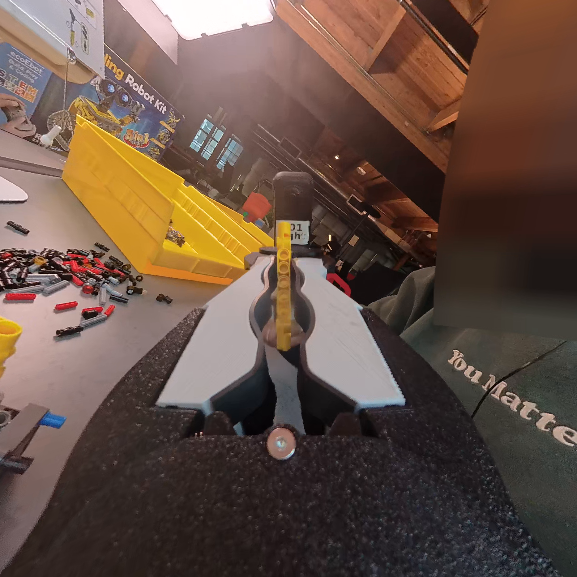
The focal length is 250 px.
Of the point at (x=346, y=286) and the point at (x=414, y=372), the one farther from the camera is the point at (x=346, y=286).
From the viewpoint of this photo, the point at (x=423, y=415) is 62mm away.
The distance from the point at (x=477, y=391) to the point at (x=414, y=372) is 231mm.
